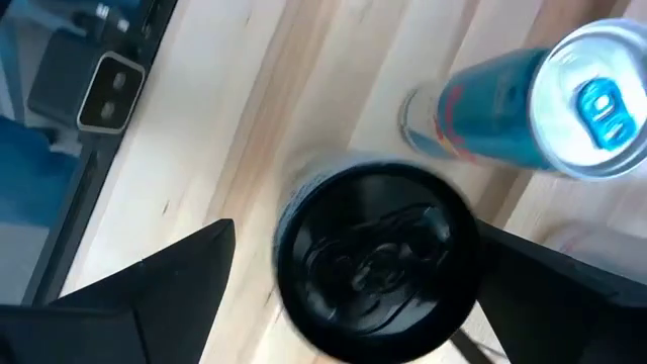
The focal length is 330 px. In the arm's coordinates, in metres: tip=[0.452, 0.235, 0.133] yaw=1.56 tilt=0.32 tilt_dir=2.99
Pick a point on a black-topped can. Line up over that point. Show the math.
Black-topped can: at (376, 257)
Spot straight below the gripper: (353, 238)
Gap right in the picture: about 0.003 m
Gap up in the picture: about -0.001 m
Picture right, in the arm's axes = (cos(yaw), sin(yaw)) = (cos(1.56), sin(1.56)) = (0.011, 1.000)
Picture up, in the arm's axes = (-sin(yaw), cos(yaw)) = (-1.000, 0.011)
Move = gap right * picture right + gap up * picture up = 0.003 * (0.011, 1.000) + (-0.001) * (-1.000, 0.011) = (0.001, 0.003) m
Target = tip + move = (0.452, 0.235) + (0.001, 0.003) = (0.453, 0.238) m
Distance to move = sqrt(0.001^2 + 0.003^2) = 0.003 m
Lined up before moving (within 0.02 m)? 0.003 < 0.02, so yes
